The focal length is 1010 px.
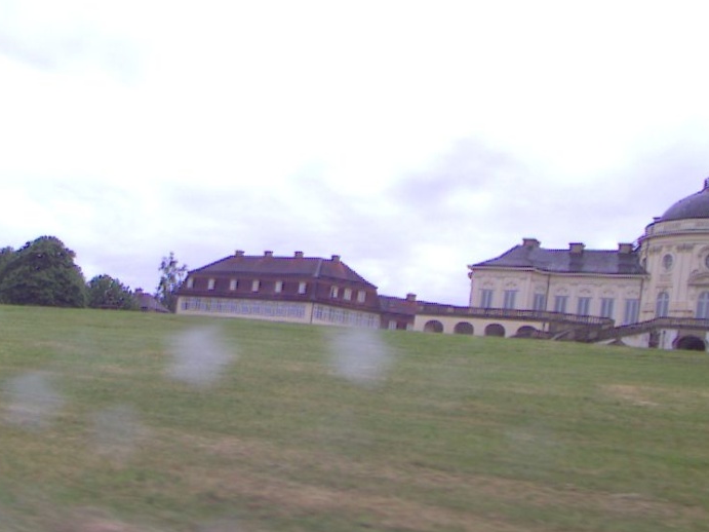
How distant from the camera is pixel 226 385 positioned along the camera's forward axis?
60.6 ft

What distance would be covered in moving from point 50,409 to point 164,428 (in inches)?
95.8

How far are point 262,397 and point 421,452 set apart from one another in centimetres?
545

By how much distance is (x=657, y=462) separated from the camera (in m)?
12.6

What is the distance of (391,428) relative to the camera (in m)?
14.1

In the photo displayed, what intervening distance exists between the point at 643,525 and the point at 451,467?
8.66 feet

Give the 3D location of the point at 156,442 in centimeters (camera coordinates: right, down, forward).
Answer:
(-233, 198, 1162)

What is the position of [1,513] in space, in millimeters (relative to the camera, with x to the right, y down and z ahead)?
(-2061, 1369, 5625)

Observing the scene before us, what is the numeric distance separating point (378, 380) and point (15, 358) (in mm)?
8380

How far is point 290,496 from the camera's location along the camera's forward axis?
8.95 m

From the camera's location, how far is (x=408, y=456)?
1160cm

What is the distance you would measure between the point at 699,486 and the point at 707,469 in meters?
1.58

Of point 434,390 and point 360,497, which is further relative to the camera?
point 434,390

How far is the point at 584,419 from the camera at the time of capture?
1626 cm

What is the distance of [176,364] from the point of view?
74.2 ft

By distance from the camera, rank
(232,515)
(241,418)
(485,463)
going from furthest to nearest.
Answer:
(241,418)
(485,463)
(232,515)

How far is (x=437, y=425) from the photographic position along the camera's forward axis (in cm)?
1450

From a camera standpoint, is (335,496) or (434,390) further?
(434,390)

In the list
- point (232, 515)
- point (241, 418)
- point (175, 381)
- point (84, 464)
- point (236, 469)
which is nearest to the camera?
point (232, 515)

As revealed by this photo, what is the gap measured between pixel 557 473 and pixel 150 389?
8.26 metres

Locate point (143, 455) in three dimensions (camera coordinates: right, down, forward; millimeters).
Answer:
(-2277, 1942, 10597)

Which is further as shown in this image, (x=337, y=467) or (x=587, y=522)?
(x=337, y=467)

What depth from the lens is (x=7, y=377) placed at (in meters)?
17.8
